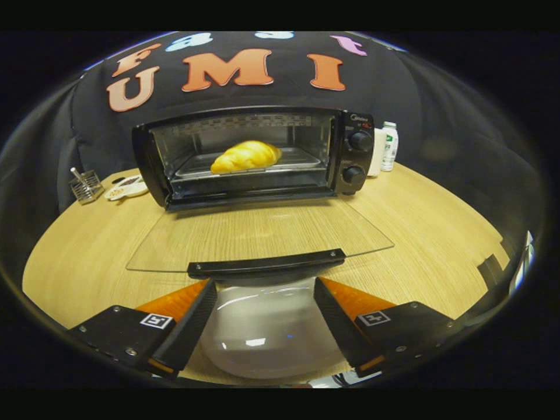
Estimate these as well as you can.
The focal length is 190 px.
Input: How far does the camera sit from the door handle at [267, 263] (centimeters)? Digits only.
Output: 15.3
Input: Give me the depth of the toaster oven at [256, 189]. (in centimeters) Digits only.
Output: 30.2
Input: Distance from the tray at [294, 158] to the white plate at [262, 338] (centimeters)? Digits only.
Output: 32.0
